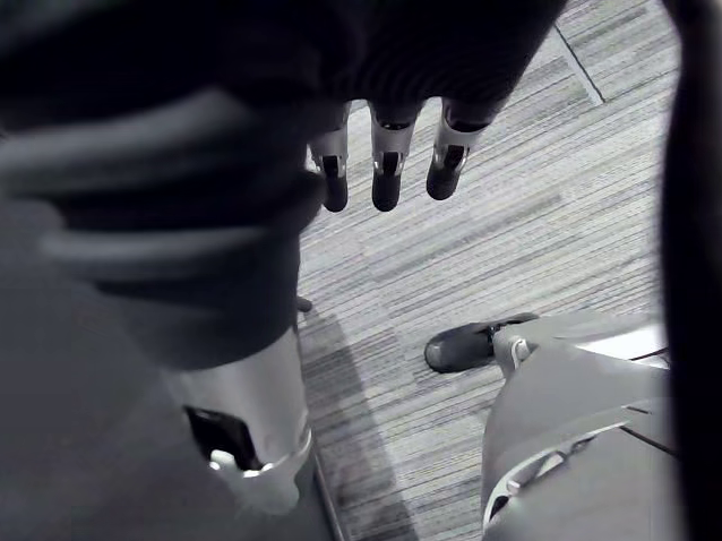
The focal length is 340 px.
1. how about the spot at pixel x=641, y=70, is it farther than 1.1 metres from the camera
No.
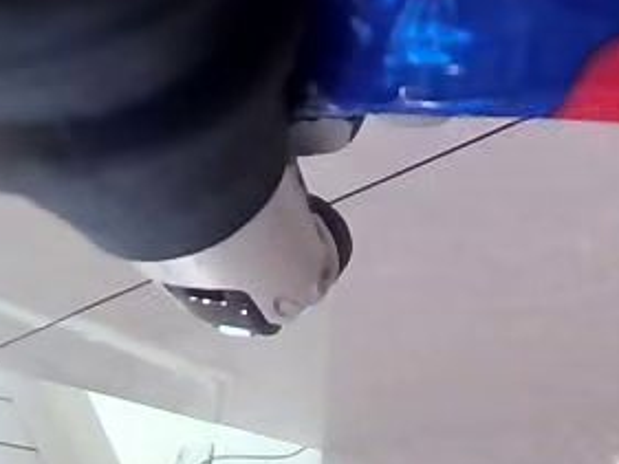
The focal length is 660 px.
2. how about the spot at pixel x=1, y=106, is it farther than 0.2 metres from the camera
No.
